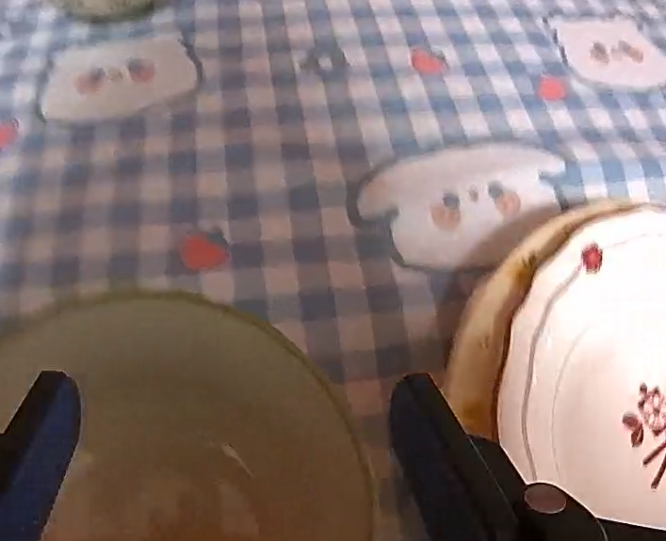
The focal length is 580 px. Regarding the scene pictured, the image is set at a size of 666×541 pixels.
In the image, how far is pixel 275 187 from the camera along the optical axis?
281 mm

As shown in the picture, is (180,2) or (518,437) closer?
(518,437)

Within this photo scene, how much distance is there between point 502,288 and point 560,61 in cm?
20.7

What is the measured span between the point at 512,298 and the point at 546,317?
0.60 inches

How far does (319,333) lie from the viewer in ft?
0.813

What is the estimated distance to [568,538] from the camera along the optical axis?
7.3cm

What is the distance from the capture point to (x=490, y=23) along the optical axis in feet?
1.158

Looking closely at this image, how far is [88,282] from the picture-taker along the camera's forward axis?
0.251 metres

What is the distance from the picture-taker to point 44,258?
0.838ft

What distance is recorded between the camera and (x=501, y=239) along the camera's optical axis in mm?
274

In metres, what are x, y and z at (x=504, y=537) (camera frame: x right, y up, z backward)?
(0.026, -0.039, -0.076)

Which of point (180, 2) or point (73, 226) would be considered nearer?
point (73, 226)

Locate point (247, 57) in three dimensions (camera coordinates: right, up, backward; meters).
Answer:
(-0.048, 0.126, -0.325)

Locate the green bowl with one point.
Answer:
(161, 493)

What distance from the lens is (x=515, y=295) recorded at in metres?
0.211

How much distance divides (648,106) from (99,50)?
0.356 meters

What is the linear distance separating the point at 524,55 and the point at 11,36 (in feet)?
1.133

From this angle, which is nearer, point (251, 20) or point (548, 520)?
point (548, 520)
